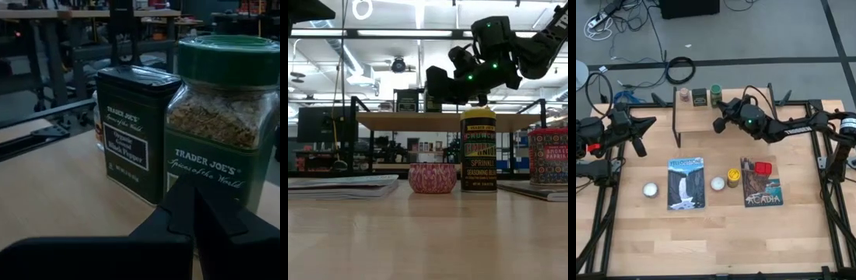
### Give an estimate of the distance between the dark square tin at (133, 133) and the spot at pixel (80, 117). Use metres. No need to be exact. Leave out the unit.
2.4

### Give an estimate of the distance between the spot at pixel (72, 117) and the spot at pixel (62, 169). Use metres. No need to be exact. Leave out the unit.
2.5

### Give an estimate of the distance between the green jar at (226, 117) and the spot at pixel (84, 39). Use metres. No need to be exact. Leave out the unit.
2.5

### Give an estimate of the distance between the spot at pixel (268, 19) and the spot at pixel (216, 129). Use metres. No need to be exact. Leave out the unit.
2.3

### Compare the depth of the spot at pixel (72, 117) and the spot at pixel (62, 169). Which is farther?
spot at pixel (72, 117)

